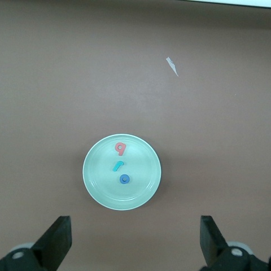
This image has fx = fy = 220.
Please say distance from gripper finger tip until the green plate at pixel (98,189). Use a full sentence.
Distance from the claw tips to the green plate at pixel (98,189) is estimated at 43.1 cm.
